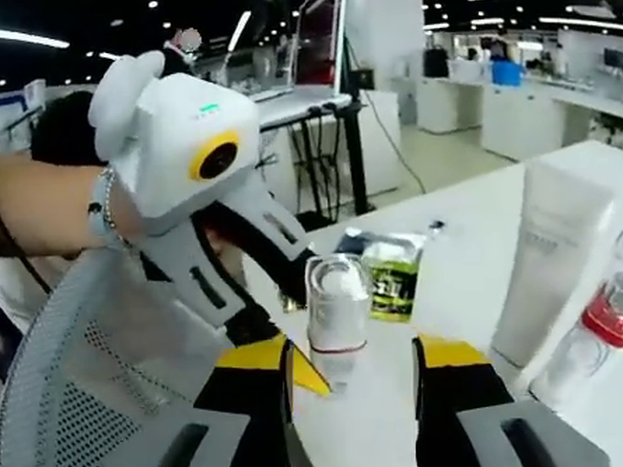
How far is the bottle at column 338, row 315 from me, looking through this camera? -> 0.125 meters
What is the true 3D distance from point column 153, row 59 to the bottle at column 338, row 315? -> 0.148 meters
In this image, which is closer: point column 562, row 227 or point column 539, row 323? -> point column 562, row 227
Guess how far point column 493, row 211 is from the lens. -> 0.418 meters
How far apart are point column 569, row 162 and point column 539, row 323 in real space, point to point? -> 0.672 meters
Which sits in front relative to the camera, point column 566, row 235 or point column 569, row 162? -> point column 566, row 235
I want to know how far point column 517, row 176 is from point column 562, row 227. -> 0.508 meters
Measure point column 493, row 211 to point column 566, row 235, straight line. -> 0.343 meters
